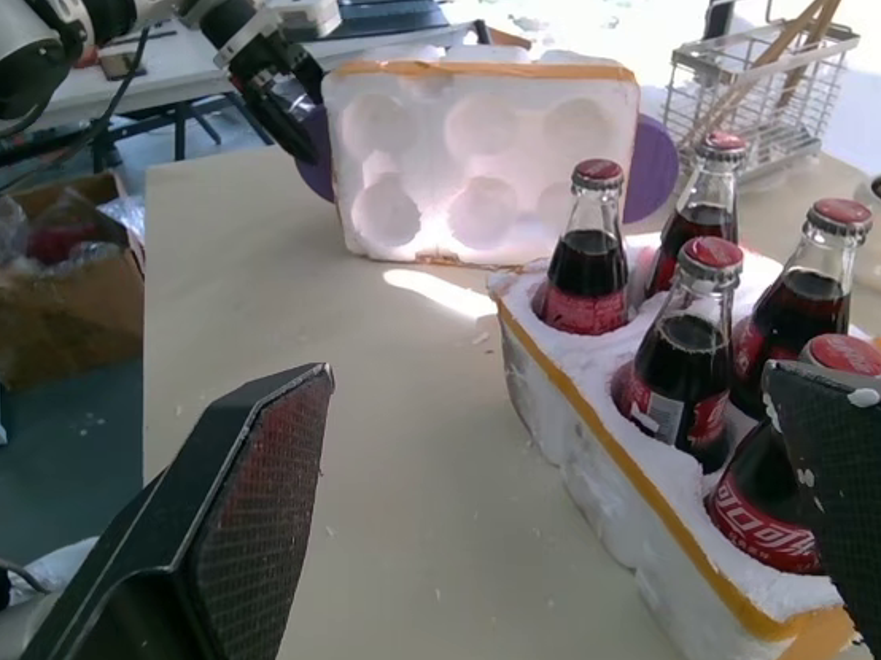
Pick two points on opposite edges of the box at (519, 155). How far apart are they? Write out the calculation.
Actual size ≈ 25.0 cm
Edges: (333, 155), (632, 155)
Size in pixels = 632 - 333 = 299 px
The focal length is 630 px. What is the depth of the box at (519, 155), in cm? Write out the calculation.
Distance = focal length * actual size / size in pixels = 630 * 25.0 / 299 = 52.7 cm
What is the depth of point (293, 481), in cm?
8.2
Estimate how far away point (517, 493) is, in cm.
40.0
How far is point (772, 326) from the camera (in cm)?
32.0
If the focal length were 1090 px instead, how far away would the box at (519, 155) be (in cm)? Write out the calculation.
Distance = focal length * actual size / size in pixels = 1090 * 25.0 / 299 = 91.1 cm
